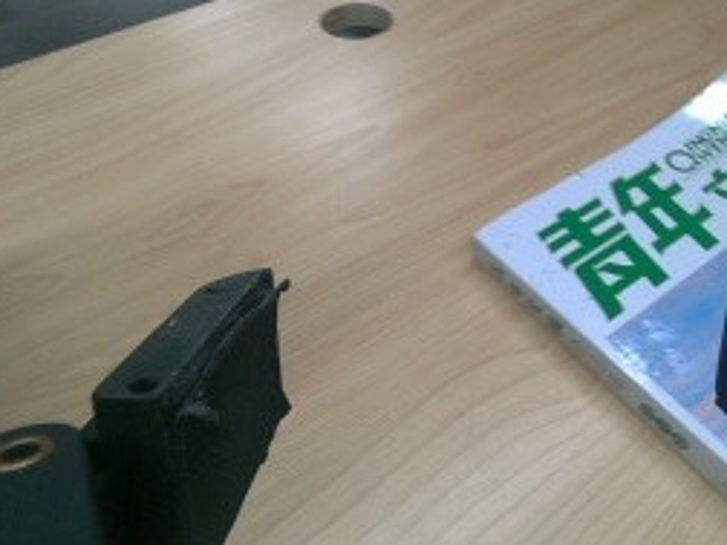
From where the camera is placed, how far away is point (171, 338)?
0.07 meters

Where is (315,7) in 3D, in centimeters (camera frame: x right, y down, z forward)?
(-3.2, -18.4, 43.9)

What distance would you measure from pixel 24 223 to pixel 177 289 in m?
0.09

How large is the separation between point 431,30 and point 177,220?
8.59 inches

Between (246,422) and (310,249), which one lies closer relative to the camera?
(246,422)

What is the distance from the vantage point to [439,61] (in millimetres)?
388

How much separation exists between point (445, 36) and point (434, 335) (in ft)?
0.79

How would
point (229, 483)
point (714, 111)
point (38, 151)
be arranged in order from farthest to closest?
point (38, 151) > point (714, 111) > point (229, 483)

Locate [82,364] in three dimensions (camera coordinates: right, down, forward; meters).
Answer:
(-0.108, 0.036, 0.257)

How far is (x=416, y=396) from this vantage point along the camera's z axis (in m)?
0.24

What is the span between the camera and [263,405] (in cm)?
8.4

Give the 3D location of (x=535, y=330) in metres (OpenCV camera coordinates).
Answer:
(0.071, 0.024, 0.252)

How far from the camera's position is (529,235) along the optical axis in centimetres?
26.4

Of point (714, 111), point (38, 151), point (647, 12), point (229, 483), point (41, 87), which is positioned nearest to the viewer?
point (229, 483)

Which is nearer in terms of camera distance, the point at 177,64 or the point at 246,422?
the point at 246,422

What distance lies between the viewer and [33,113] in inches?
14.54

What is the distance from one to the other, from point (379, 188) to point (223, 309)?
243 millimetres

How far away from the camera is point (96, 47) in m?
0.41

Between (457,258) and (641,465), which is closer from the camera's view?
(641,465)

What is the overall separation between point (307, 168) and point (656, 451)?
0.21 meters

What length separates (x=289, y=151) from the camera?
33.7cm

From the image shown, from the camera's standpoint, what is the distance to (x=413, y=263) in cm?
28.1

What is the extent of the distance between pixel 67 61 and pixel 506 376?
1.089ft
